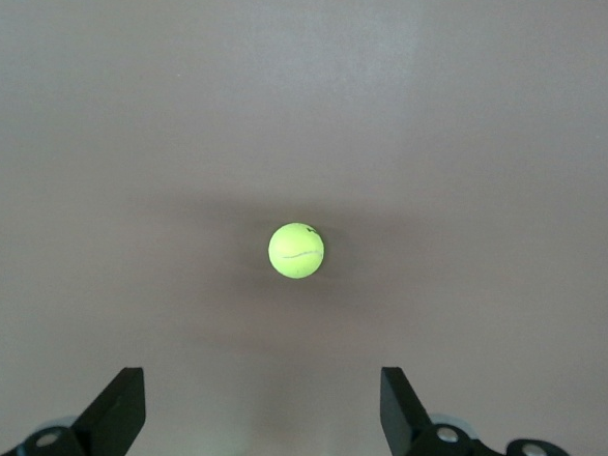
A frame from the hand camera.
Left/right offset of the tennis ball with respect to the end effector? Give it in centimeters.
right 1.9
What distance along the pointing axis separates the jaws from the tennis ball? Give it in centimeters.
30.2
